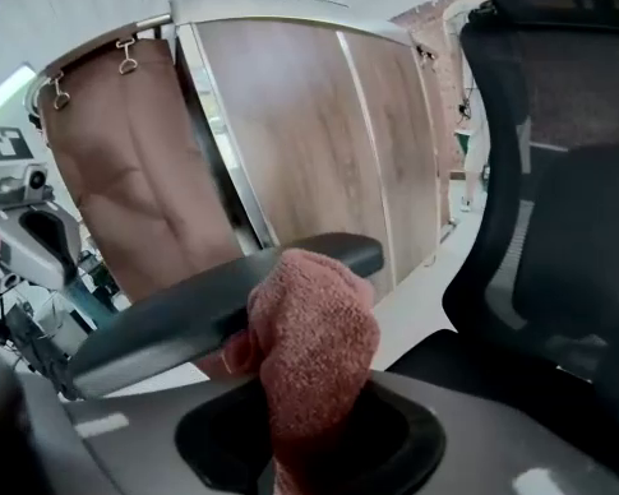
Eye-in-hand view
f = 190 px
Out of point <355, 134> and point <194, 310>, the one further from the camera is point <355, 134>.
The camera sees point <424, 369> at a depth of 190 mm.
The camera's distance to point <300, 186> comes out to 393 mm.
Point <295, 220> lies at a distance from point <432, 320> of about 713 mm.
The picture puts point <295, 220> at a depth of 403 mm.
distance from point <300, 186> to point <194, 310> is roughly 339 mm
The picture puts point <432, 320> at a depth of 688 mm.
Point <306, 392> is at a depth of 64 mm.
